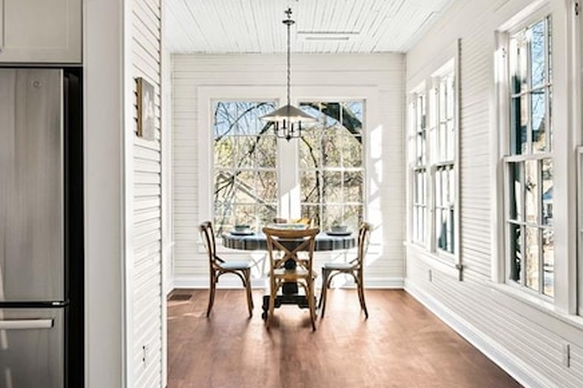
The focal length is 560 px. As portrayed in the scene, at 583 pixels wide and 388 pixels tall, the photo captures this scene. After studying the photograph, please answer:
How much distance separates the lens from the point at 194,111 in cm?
716

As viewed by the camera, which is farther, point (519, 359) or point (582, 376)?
point (519, 359)

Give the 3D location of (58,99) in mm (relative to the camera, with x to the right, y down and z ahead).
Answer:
(-1123, -453, 2624)

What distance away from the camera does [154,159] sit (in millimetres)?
3392

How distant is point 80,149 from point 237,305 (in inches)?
144

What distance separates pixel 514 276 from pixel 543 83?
1.38 m

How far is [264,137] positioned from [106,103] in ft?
15.3

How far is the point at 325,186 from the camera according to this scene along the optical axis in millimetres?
7324

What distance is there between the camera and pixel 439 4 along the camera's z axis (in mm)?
5351

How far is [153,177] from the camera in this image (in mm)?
3352

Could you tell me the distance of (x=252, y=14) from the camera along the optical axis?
18.1 feet

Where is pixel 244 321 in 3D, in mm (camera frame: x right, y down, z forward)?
(-464, 1238, 5402)

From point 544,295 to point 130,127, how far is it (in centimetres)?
273

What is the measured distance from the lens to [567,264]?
3.16m

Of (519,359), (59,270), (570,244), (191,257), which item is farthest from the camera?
(191,257)

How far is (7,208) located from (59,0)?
1.08m

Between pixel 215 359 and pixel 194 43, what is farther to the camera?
pixel 194 43

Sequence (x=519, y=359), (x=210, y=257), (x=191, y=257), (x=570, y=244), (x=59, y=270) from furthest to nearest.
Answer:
(x=191, y=257)
(x=210, y=257)
(x=519, y=359)
(x=570, y=244)
(x=59, y=270)

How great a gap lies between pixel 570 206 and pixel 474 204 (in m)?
1.64

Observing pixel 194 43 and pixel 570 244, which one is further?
pixel 194 43

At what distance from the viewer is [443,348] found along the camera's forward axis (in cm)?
458

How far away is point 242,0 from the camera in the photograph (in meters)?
5.12

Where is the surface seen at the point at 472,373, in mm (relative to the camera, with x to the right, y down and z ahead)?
(1253, 1248, 3960)
